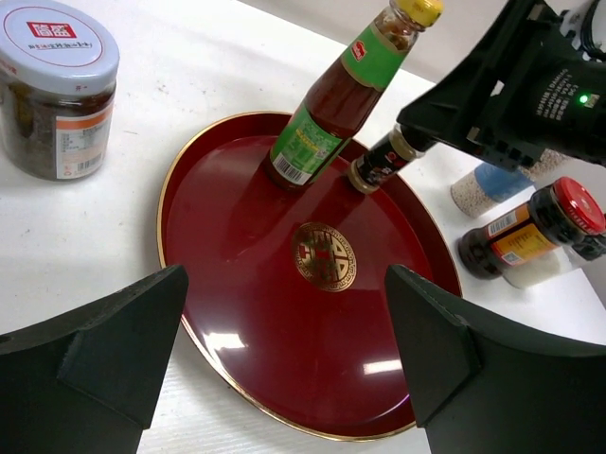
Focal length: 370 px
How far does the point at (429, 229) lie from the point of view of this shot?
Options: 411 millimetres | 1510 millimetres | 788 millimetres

411 millimetres

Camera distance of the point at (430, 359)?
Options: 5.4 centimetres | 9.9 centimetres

9.9 centimetres

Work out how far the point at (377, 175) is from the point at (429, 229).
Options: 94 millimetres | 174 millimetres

94 millimetres

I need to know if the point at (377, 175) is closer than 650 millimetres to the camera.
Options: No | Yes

Yes

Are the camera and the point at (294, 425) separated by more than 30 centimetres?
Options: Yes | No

No

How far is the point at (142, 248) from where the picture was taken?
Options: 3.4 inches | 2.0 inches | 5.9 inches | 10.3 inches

10.3 inches

